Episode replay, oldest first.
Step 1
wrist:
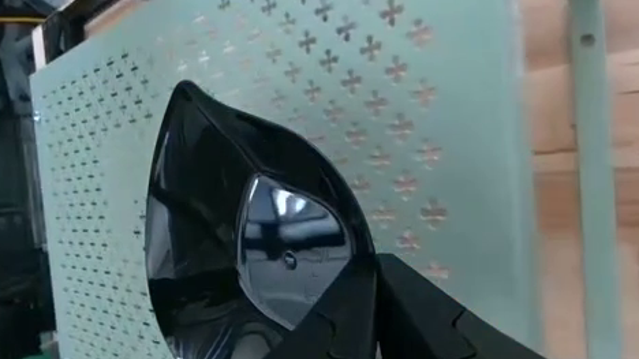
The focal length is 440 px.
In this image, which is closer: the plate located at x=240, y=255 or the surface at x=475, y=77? surface at x=475, y=77
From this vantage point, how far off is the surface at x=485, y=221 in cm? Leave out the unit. 10.8
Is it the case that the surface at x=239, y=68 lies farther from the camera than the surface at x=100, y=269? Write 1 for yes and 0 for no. 0
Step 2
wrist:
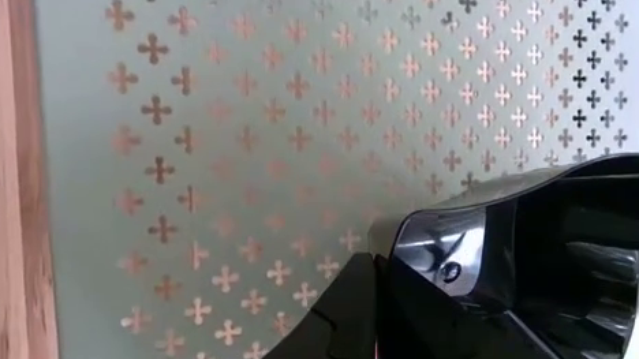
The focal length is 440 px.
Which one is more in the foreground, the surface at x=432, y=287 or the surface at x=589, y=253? surface at x=432, y=287
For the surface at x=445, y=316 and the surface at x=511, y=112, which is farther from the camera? surface at x=511, y=112
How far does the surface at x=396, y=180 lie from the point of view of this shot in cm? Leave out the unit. 16.2
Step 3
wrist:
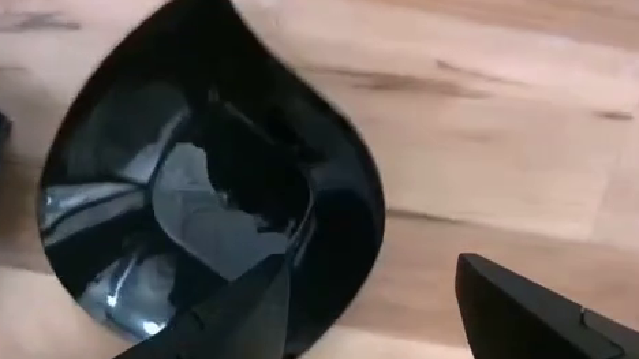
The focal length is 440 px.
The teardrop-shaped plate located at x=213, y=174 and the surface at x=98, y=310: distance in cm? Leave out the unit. 5.0
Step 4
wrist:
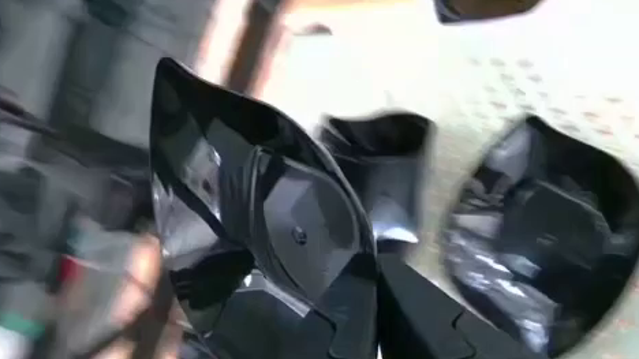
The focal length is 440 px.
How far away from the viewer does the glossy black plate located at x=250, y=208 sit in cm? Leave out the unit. 12.8
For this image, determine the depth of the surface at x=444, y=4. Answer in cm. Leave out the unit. 30.5
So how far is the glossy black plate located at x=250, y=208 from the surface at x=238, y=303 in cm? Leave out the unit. 2.9
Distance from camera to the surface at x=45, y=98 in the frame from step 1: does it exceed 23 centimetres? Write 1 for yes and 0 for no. 1
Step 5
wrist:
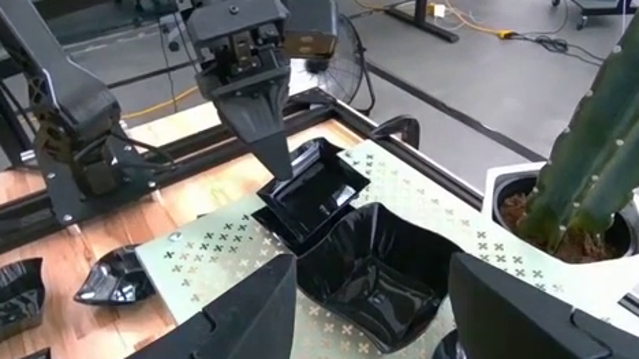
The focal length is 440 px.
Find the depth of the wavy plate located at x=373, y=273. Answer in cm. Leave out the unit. 28.8
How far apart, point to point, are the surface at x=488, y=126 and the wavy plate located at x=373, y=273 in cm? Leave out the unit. 213.2
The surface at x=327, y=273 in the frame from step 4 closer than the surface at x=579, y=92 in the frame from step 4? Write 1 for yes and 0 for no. 1
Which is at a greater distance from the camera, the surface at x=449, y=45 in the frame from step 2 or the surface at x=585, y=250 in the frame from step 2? surface at x=449, y=45 in the frame from step 2
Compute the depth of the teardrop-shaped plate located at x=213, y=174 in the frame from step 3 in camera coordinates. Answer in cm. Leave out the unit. 11.7
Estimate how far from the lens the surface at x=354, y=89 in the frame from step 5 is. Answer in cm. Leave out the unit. 221.9
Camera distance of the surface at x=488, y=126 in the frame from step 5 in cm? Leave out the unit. 222.5
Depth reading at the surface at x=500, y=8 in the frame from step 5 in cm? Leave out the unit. 343.7
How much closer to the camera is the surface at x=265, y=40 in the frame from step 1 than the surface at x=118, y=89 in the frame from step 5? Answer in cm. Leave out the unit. 257.6
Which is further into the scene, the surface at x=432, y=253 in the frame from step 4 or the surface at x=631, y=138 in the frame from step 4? surface at x=432, y=253 in the frame from step 4
